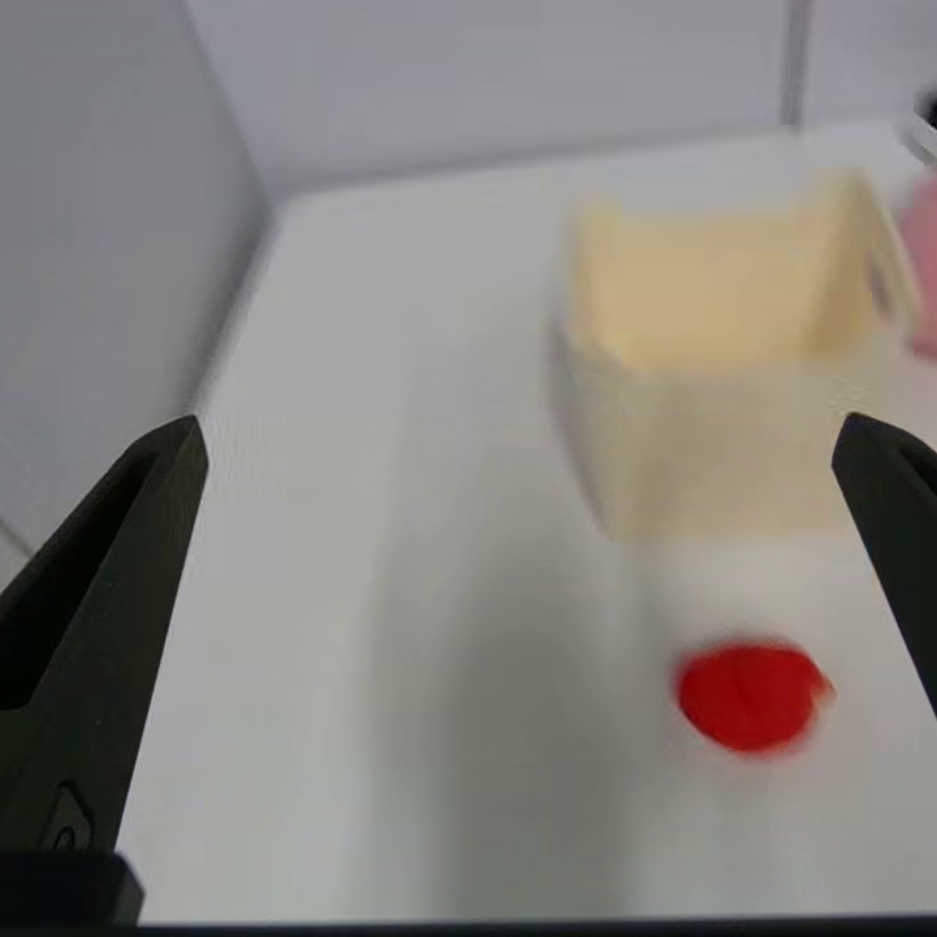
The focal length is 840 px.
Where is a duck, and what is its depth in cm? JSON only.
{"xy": [751, 696], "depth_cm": 30.4}
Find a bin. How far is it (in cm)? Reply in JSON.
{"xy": [729, 352], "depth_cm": 38.5}
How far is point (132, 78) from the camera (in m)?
0.510
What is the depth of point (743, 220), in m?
0.348
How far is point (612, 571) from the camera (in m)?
0.381
